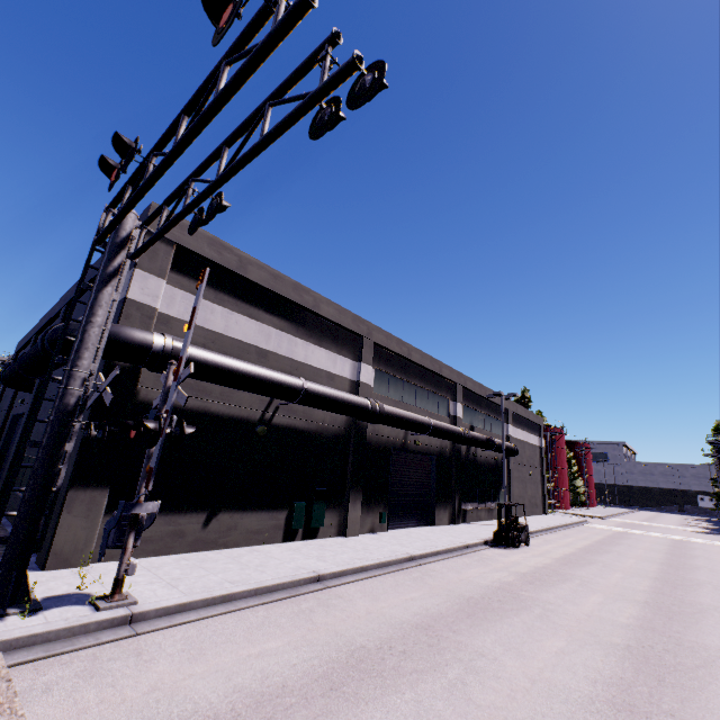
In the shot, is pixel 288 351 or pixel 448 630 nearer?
pixel 448 630

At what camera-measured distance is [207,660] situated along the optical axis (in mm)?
6117

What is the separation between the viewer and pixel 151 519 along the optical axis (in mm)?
8039

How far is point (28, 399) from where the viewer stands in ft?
64.3

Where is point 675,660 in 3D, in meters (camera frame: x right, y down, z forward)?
(6.73, 6.42, 7.68)

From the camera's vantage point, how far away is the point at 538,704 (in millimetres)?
5715

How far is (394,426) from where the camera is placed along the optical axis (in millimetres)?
19344

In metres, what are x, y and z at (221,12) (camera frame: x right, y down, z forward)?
(-1.69, -4.22, 4.38)

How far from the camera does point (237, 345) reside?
13961 mm

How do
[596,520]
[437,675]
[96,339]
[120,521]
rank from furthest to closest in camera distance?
[596,520]
[96,339]
[120,521]
[437,675]

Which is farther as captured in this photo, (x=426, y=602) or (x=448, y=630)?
(x=426, y=602)

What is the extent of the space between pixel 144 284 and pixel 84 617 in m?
8.81

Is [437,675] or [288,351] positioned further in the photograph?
[288,351]

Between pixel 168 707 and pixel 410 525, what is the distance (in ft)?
59.5

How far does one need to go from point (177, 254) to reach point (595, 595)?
720 inches

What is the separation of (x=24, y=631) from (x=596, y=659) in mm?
10664

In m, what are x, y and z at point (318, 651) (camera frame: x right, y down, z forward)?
(-0.77, 5.46, 6.74)

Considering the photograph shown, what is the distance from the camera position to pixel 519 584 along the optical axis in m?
12.4

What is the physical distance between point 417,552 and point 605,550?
14150mm

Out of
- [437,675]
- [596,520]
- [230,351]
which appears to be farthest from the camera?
[596,520]

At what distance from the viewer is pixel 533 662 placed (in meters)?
7.08

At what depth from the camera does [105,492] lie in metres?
9.99

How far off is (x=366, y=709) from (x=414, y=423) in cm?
1518
